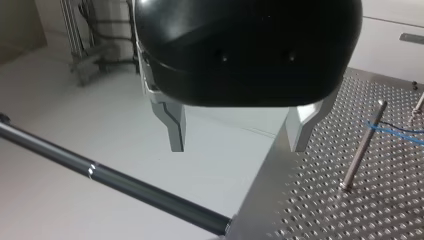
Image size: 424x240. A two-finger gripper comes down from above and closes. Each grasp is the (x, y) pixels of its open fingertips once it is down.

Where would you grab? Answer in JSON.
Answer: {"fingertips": [[358, 119], [390, 124]]}

